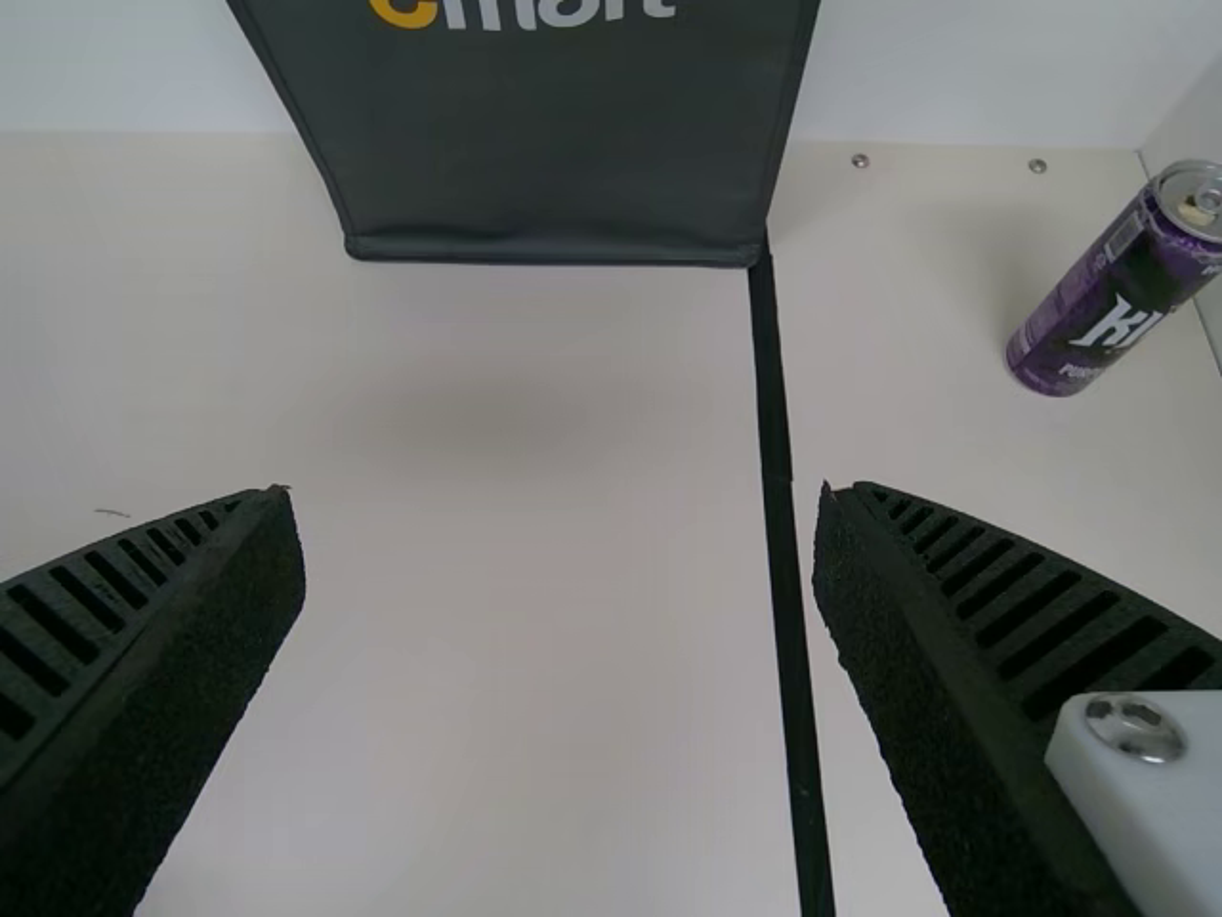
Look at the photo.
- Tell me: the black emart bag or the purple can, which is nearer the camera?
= purple can
